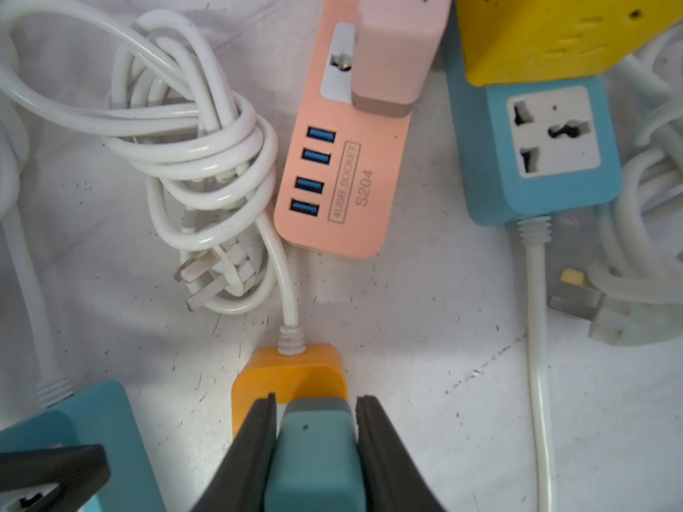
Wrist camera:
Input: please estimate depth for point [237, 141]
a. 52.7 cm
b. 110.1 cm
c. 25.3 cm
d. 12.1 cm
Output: d.
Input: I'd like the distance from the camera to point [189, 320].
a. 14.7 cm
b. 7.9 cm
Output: a.
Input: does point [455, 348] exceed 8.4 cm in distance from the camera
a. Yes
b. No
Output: a.
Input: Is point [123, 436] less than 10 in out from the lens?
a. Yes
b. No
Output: a.
